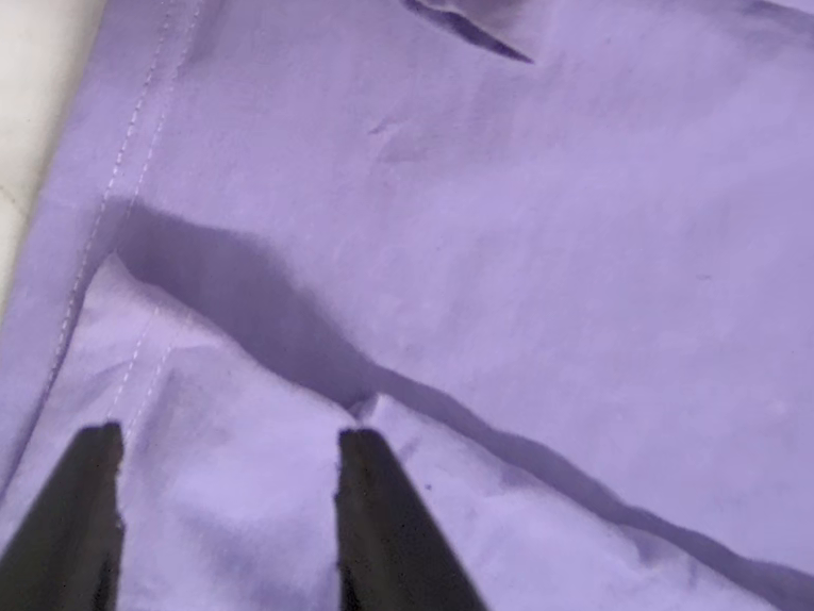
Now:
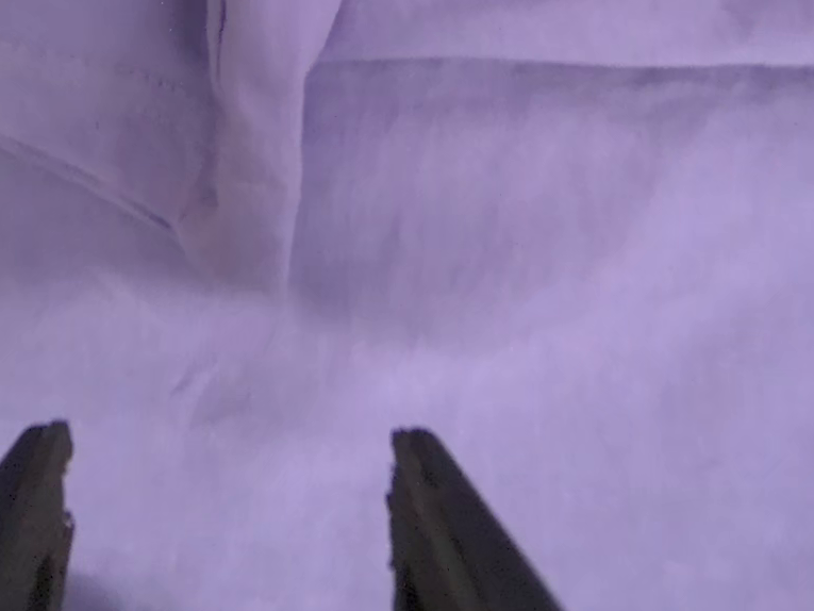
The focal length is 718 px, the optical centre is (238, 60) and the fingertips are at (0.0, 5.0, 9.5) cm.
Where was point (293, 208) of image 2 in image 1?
[553, 18]
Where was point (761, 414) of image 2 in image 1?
[744, 253]
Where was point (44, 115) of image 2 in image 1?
out of view
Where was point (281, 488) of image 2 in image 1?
[430, 219]
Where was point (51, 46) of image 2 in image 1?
out of view
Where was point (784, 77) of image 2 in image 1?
out of view
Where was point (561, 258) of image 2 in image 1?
[664, 114]
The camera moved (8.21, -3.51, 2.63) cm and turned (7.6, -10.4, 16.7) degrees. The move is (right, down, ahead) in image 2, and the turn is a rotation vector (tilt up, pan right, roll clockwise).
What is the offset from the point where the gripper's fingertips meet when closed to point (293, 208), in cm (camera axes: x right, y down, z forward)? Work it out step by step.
Same point in image 1: (553, 18)
Lens distortion: small
Corrected for the turn = (553, 18) rotated by (-7.6, 10.4, -16.7) degrees = (704, -5)
Disparity in x = 704 - 293 = 411 px
Pixels from centre = 704 - 238 = 466 px
Depth = (focal length × move right - pixels from centre × move ahead) / disparity = (718 × 8.21 - 466 × 2.63) / 411 = (5894.78 - 1225.58) / 411 = 4669.2 / 411 = 11.4 cm
Right of the camera = (x - centre x) × depth / focal length = (293 - 238) × 11.4 / 718 = 0.9 cm
Down from the camera = (y - centre y) × depth / focal length = (208 - 60) × 11.4 / 718 = 2.3 cm
From the fingertips = (right, down, depth) - fingertips = (0.9, 2.3, 11.4) - (0.0, 5.0, 9.5) = (0.9, -2.7, 1.9) cm
Is that point where the fingertips would close? no
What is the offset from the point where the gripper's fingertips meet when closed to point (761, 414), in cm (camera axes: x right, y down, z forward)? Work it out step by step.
Same point in image 1: (744, 253)
Lens distortion: small
Corrected for the turn = (744, 253) rotated by (-7.6, 10.4, -16.7) degrees = (1054, 191)
Disparity in x = 1054 - 761 = 293 px
Pixels from centre = 1054 - 238 = 816 px
Depth = (focal length × move right - pixels from centre × move ahead) / disparity = (718 × 8.21 - 816 × 2.63) / 293 = (5894.78 - 2146.08) / 293 = 3748.7 / 293 = 12.8 cm
Right of the camera ≈ 9.4 cm
Down from the camera ≈ 5.9 cm
From the fingertips = (right, down, depth) - fingertips = (9.4, 5.9, 12.8) - (0.0, 5.0, 9.5) = (9.4, 0.9, 3.3) cm
Is that point where the fingertips would close? no
